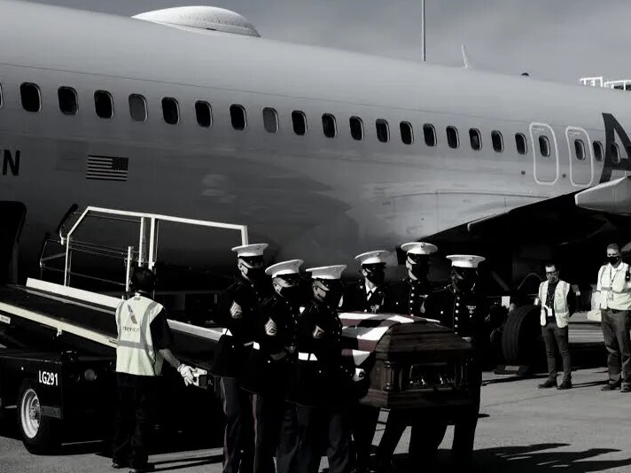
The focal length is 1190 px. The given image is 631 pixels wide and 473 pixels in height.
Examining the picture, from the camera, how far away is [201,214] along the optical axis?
558 inches

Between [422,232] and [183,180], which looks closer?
[183,180]

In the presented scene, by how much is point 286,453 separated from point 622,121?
12611 millimetres

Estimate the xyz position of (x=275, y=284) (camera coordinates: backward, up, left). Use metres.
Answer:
(-8.76, -0.35, 0.29)

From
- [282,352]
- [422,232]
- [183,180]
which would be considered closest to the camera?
[282,352]

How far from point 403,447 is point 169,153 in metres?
4.98

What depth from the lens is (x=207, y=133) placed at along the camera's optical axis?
14133 millimetres

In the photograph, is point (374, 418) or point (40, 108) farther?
point (40, 108)

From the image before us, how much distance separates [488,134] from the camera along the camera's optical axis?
17449mm

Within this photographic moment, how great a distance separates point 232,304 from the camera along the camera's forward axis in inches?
346

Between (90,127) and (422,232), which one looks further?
(422,232)

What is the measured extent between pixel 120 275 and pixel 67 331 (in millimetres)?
3226

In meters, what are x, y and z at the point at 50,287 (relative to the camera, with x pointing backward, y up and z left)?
(-12.35, -0.52, 2.70)

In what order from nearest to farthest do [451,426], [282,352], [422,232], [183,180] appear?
[282,352] → [451,426] → [183,180] → [422,232]

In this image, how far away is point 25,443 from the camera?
33.8 ft

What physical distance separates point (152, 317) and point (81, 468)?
1294mm

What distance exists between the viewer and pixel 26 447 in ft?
34.0

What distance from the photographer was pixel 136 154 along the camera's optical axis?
13.5 meters

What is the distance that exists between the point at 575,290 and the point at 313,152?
170 inches

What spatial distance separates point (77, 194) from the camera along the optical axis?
42.9 feet

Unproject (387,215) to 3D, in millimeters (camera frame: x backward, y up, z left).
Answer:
(-16062, 282, -977)

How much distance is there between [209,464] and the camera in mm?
9736

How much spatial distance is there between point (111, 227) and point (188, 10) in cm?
424
